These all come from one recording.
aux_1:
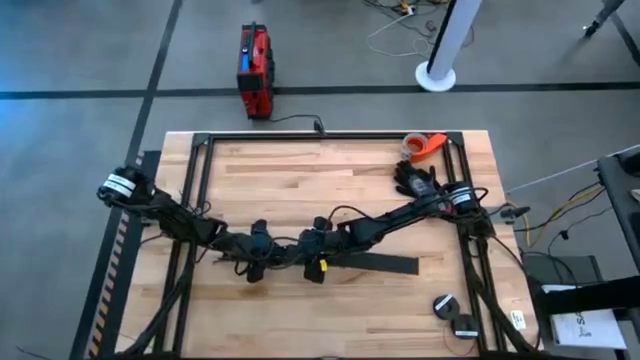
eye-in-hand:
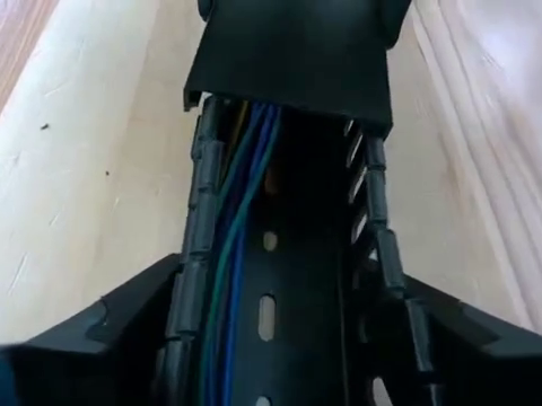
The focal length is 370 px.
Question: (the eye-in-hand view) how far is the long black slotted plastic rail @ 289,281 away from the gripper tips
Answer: 0.7 cm

